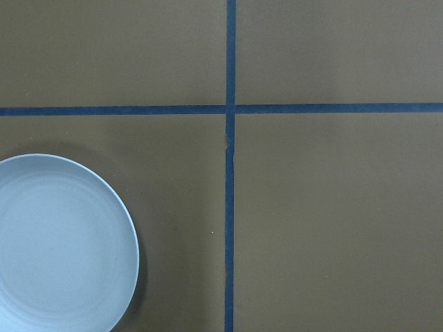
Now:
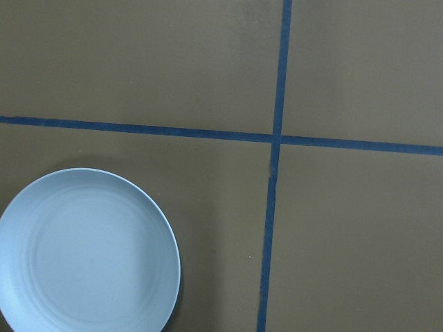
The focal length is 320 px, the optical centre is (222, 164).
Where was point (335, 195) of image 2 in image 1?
[294, 162]
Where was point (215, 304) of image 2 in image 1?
[181, 284]
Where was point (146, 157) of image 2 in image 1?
[99, 138]
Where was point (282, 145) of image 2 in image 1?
[236, 115]
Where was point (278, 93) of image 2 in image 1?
[229, 61]
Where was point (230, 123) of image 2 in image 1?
[181, 96]
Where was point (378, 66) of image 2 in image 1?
[330, 24]
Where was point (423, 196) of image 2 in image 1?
[385, 156]
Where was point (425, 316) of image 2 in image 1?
[395, 279]
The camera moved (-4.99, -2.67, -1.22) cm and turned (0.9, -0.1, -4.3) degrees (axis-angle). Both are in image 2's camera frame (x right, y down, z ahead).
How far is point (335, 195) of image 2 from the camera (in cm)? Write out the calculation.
Match in image 1: (294, 162)
Lens distortion: small
Corrected for the turn = (294, 162) rotated by (-0.9, 0.1, 4.3) degrees = (294, 172)
Disparity in x = 294 - 335 = -41 px
Pixels from centre = 294 - 222 = 72 px
Depth = (focal length * move right - pixels from centre * move ahead) / disparity = (320 * (-4.99) - 72 * (-1.22)) / (-41) = (-1596.8 - (-87.84)) / (-41) = -1508.96 / (-41) = 36.8 cm
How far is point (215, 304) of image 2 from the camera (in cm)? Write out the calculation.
Match in image 1: (181, 284)
Lens distortion: small
Corrected for the turn = (181, 284) rotated by (-0.9, 0.1, 4.3) degrees = (172, 286)
Disparity in x = 172 - 215 = -43 px
Pixels from centre = 172 - 222 = -50 px
Depth = (focal length * move right - pixels from centre * move ahead) / disparity = (320 * (-4.99) - (-50) * (-1.22)) / (-43) = (-1596.8 - 61) / (-43) = -1657.8 / (-43) = 38.6 cm
